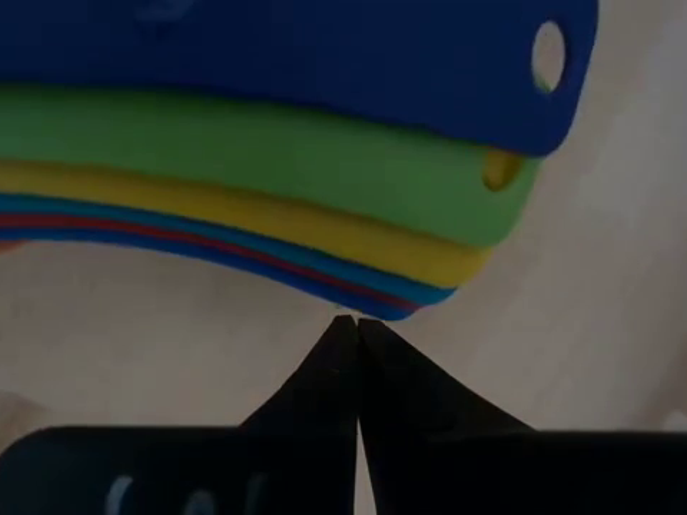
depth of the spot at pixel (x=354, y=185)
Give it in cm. ~6.1 cm
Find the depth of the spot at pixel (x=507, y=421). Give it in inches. ~2.5 in
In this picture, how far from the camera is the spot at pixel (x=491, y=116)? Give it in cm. ~6.6 cm
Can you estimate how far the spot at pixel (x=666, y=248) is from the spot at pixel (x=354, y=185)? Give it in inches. ~6.2 in
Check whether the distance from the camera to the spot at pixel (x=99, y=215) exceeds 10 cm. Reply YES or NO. NO
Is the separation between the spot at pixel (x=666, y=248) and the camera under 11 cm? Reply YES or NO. NO
